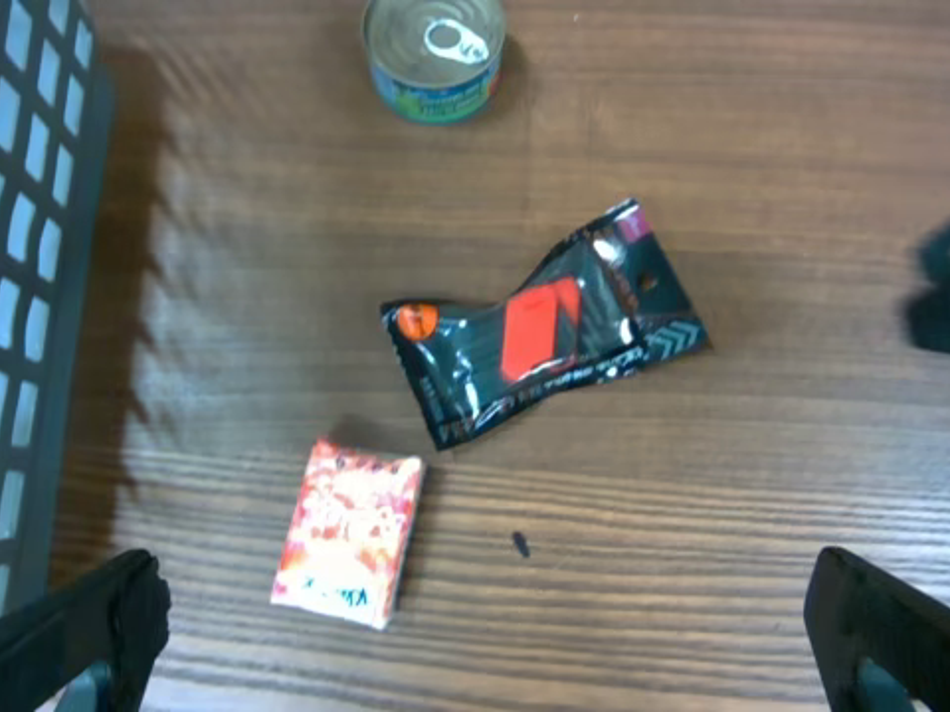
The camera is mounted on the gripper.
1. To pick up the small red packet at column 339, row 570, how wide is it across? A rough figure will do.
~49 millimeters.
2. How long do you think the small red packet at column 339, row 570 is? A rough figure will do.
~69 millimeters.
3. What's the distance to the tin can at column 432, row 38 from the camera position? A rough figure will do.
~335 millimeters.
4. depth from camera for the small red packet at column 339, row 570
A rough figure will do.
~270 millimeters.
